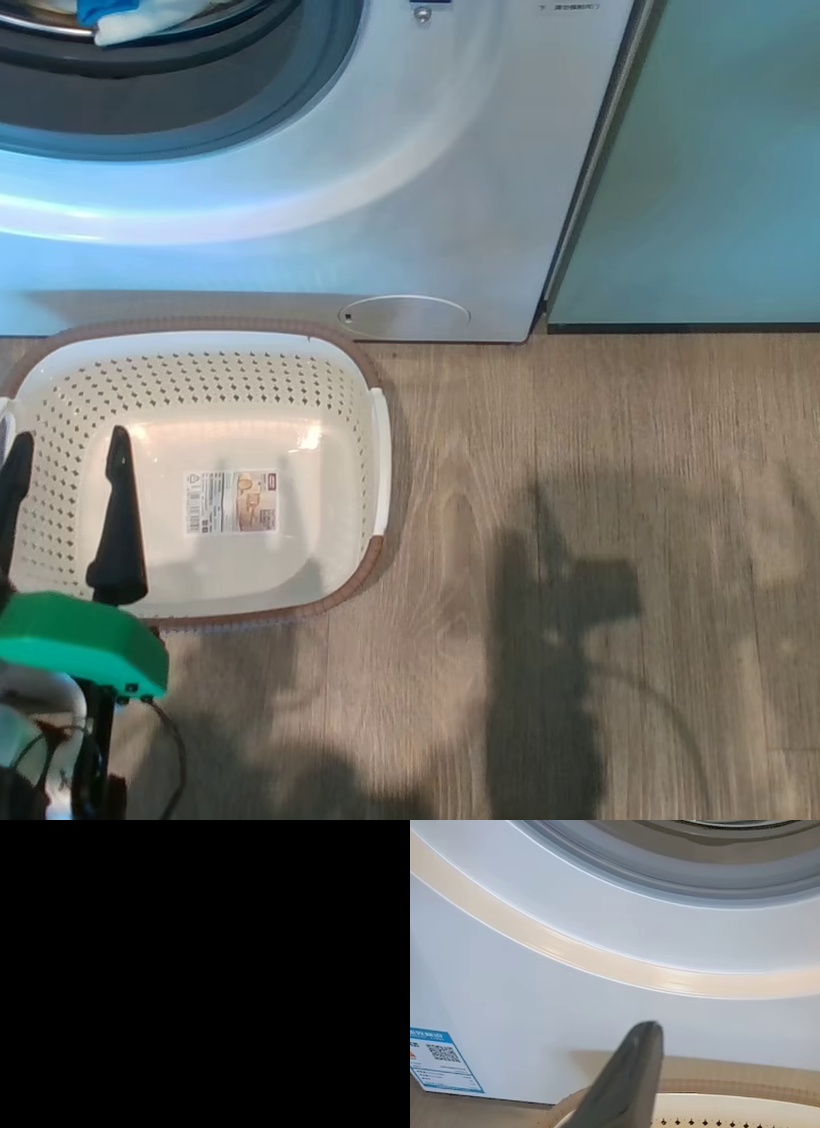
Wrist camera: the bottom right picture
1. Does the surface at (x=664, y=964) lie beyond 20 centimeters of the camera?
Yep.
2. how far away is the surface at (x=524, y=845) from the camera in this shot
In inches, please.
13.7 inches.
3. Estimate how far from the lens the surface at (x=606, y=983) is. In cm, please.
40.7 centimeters.
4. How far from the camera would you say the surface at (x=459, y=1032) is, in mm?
510 millimeters.
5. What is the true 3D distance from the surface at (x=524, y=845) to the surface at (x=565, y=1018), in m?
0.161 meters.
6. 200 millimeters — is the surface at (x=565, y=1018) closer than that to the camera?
Nope.
